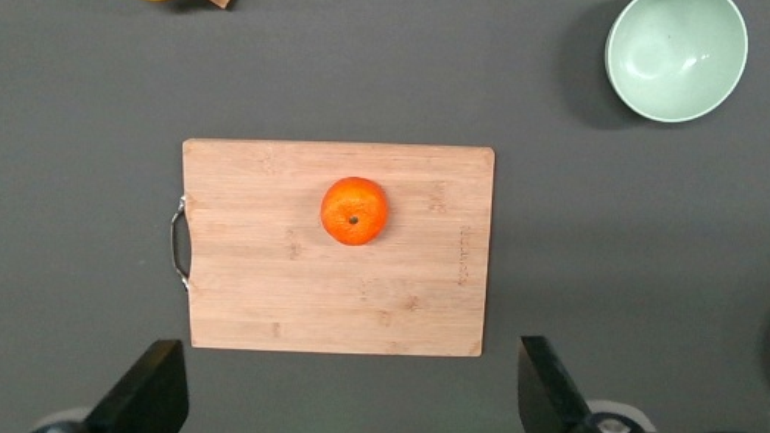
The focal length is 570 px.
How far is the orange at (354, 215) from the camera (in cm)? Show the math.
Physical size ≈ 6.8 cm
Edge pixels: (354, 177), (354, 245)
Size in pixels = 245 - 177 = 68 px
Depth = focal length × physical size / size in pixels = 570 × 6.8 / 68 = 57.0 cm
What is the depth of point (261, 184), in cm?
61.4
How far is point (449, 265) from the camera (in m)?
0.628
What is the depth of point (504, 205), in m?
0.628
